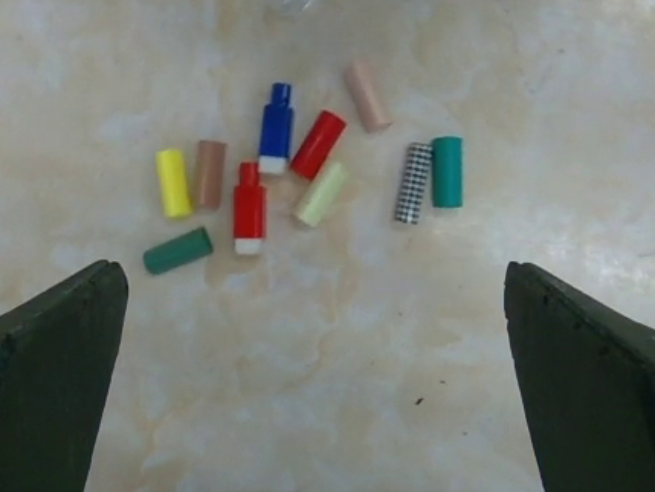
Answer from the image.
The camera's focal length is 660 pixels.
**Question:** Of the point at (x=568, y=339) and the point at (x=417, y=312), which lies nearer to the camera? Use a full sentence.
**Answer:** Of the point at (x=568, y=339) and the point at (x=417, y=312), the lower depth value goes to the point at (x=568, y=339).

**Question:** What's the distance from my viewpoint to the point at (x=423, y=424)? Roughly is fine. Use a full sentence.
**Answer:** The point at (x=423, y=424) appears at a camera distance of 295 mm.

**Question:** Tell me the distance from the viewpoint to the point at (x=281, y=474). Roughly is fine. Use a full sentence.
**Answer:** The point at (x=281, y=474) appears at a camera distance of 303 mm.

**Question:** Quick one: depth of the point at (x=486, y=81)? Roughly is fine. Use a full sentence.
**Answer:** The camera sees the point at (x=486, y=81) at a depth of 286 mm.

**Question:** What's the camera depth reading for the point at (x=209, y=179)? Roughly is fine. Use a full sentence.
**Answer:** The point at (x=209, y=179) has a depth from the camera of 293 mm.

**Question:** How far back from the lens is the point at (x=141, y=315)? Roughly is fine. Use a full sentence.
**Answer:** The camera is separated from the point at (x=141, y=315) by 307 mm.

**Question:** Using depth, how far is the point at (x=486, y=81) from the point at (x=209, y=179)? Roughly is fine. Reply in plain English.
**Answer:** Straight-line distance, the point at (x=486, y=81) to the point at (x=209, y=179): 129 mm.

